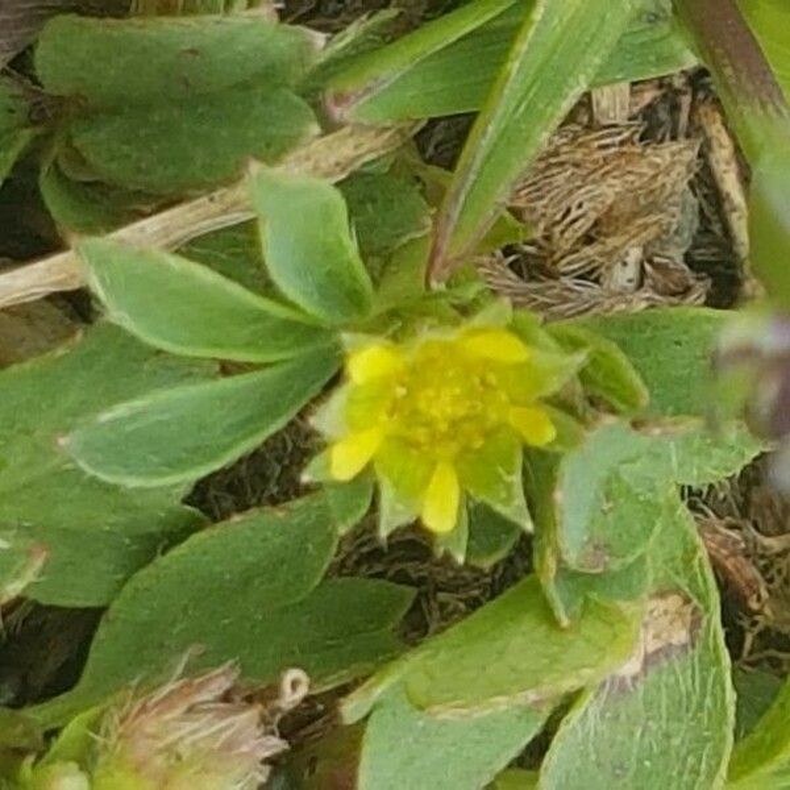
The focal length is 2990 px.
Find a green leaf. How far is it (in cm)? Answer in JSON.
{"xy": [242, 610], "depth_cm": 9.8}
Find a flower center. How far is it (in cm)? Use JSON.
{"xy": [447, 402], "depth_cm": 9.2}
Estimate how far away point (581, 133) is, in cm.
10.4
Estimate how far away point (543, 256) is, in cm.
10.4
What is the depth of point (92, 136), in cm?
9.8
